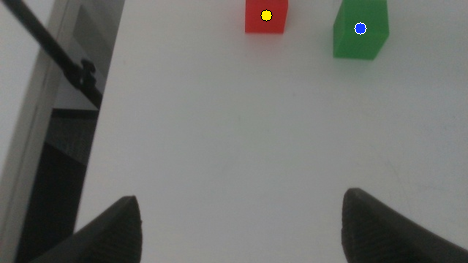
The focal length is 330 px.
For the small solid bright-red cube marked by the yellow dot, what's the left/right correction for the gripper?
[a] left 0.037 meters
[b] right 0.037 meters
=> [b]
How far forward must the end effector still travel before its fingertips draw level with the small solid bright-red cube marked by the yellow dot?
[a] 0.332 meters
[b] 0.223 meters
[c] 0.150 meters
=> [a]
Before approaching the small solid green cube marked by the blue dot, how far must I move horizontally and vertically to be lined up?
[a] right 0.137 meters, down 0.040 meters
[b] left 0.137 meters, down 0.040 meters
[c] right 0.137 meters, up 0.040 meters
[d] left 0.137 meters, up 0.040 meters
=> [c]
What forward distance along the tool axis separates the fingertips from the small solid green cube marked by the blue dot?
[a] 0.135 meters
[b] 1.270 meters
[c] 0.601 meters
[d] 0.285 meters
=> [d]
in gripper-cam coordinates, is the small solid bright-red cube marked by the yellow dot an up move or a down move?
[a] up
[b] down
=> [a]
